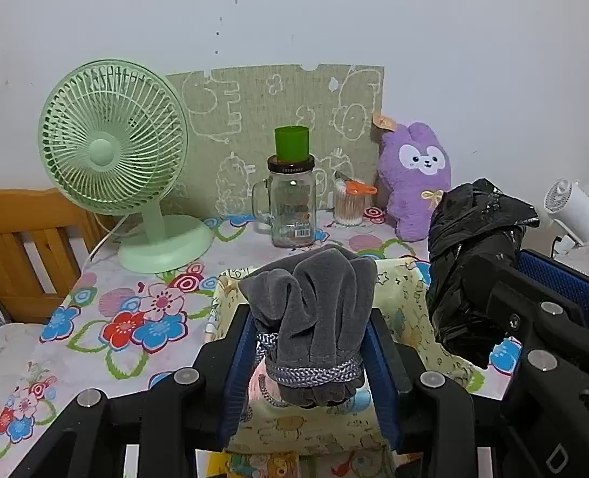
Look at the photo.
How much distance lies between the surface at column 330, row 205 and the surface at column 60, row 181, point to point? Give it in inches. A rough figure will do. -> 19 in.
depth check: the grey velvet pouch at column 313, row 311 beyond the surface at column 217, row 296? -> No.
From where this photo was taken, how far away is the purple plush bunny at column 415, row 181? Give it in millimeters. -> 520 mm.
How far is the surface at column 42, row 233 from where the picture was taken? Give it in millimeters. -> 595 mm.
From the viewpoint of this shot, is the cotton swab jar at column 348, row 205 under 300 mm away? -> No.
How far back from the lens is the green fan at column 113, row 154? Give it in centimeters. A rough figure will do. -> 35 cm.
